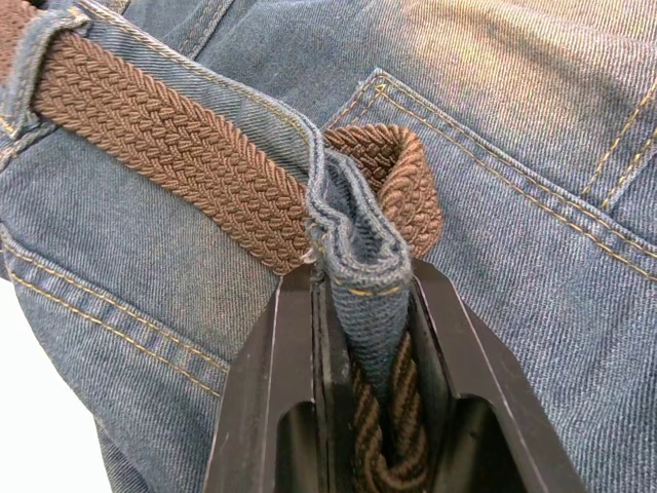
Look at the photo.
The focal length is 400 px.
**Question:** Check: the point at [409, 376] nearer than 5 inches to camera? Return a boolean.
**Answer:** True

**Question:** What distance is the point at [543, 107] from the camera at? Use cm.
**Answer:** Seen from the camera, the point at [543, 107] lies at a depth of 11.6 centimetres.

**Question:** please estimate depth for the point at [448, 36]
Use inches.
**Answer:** The estimated depth of the point at [448, 36] from the camera is 5.1 inches.

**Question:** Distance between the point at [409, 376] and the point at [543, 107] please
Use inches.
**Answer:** The distance of the point at [409, 376] from the point at [543, 107] is about 3.7 inches.

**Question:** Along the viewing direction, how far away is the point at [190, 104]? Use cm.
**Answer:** From the lens, the point at [190, 104] is about 11.0 centimetres away.

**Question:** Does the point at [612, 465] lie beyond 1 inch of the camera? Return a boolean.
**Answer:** True

